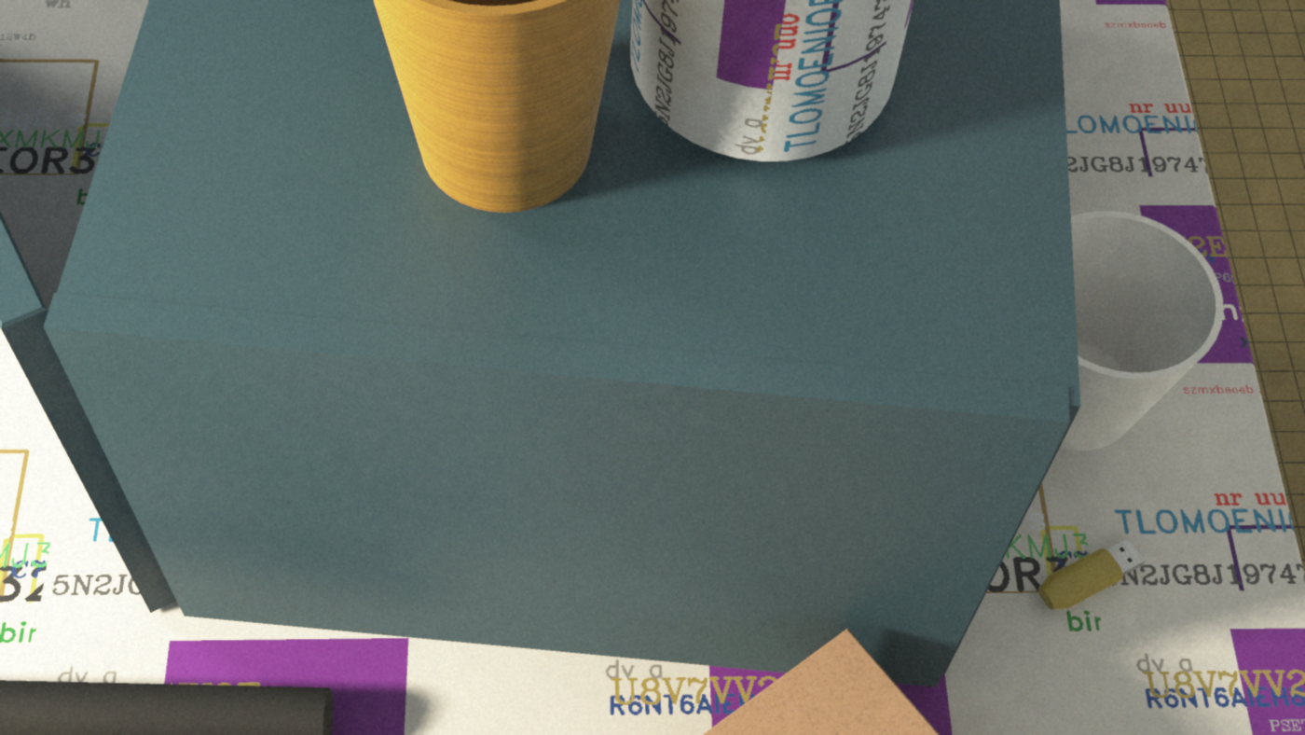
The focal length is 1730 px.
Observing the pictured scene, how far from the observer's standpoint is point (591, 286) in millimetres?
519

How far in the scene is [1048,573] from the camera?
0.711 m

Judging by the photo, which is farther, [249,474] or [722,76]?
[249,474]

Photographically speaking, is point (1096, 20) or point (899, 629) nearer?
point (899, 629)

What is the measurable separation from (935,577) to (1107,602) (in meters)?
0.141

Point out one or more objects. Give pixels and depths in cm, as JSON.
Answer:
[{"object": "cup", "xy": [1134, 319], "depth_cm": 74.0}]

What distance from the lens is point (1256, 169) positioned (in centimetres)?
161.3

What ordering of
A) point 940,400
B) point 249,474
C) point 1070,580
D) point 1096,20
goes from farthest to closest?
point 1096,20, point 1070,580, point 249,474, point 940,400

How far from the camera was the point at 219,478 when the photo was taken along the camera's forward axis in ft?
1.897

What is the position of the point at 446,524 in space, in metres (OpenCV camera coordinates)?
(-0.071, 0.054, 0.594)

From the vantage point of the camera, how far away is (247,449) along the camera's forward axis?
558 millimetres

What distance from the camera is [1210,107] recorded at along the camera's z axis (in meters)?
1.649

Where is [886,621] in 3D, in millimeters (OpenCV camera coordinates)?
(86, 93, 633)

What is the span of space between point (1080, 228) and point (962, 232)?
0.193 meters

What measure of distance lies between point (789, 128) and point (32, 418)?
377mm

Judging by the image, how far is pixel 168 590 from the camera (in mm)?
677

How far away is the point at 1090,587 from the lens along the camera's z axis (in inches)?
27.51

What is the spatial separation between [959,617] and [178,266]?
0.984 feet
